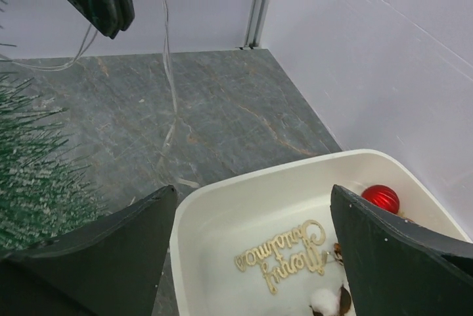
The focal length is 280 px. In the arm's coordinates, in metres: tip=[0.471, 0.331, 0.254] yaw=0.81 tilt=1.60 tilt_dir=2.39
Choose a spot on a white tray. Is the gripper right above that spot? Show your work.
White tray: pixel (253, 205)
Going straight down, the gripper lands at: (204, 304)
Error right in the picture ~ 0.050 m
Error up in the picture ~ 0.125 m
Picture right, in the arm's axes = (cos(yaw), sin(yaw)) = (cos(0.81), sin(0.81)) = (0.689, 0.724)
Picture up, in the arm's axes = (-sin(yaw), cos(yaw)) = (-0.724, 0.689)
Move = error right * picture right + error up * picture up = 0.050 * (0.689, 0.724) + 0.125 * (-0.724, 0.689) = (-0.056, 0.122) m
New position = tip + move = (0.471, 0.331) + (-0.056, 0.122) = (0.415, 0.453) m
Length of the move = sqrt((-0.056)**2 + 0.122**2) = 0.134 m
Lined up (within 0.02 m)? 0.134 >= 0.02, so no
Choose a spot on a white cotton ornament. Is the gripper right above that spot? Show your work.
White cotton ornament: pixel (325, 302)
Going straight down, the gripper lands at: (204, 304)
Error right in the picture ~ 0.134 m
Error up in the picture ~ 0.003 m
Picture right, in the arm's axes = (cos(yaw), sin(yaw)) = (cos(0.81), sin(0.81)) = (0.689, 0.724)
Picture up, in the arm's axes = (-sin(yaw), cos(yaw)) = (-0.724, 0.689)
Move = error right * picture right + error up * picture up = 0.134 * (0.689, 0.724) + 0.003 * (-0.724, 0.689) = (0.090, 0.099) m
New position = tip + move = (0.471, 0.331) + (0.090, 0.099) = (0.561, 0.430) m
Length of the move = sqrt(0.090**2 + 0.099**2) = 0.134 m
Lined up (within 0.02 m)? 0.134 >= 0.02, so no
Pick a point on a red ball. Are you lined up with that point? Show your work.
Red ball: pixel (379, 194)
Going straight down, the gripper lands at: (204, 304)
Error right in the picture ~ 0.230 m
Error up in the picture ~ 0.149 m
Picture right, in the arm's axes = (cos(yaw), sin(yaw)) = (cos(0.81), sin(0.81)) = (0.689, 0.724)
Picture up, in the arm's axes = (-sin(yaw), cos(yaw)) = (-0.724, 0.689)
Move = error right * picture right + error up * picture up = 0.230 * (0.689, 0.724) + 0.149 * (-0.724, 0.689) = (0.051, 0.269) m
New position = tip + move = (0.471, 0.331) + (0.051, 0.269) = (0.522, 0.600) m
Length of the move = sqrt(0.051**2 + 0.269**2) = 0.274 m
Lined up (within 0.02 m)? 0.274 >= 0.02, so no
